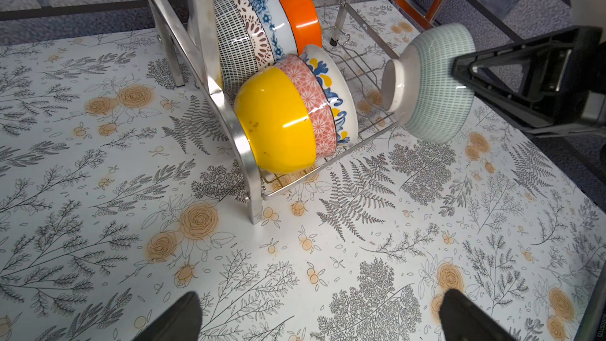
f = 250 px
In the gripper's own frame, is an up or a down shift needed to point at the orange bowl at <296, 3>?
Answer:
Up.
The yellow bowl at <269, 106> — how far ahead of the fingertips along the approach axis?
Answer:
Approx. 0.159 m.
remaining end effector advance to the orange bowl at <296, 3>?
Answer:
Approx. 0.285 m.
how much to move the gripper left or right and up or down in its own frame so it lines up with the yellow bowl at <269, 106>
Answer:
Left by 0.044 m, up by 0.028 m.
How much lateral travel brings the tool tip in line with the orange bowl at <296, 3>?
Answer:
Left by 0.026 m.
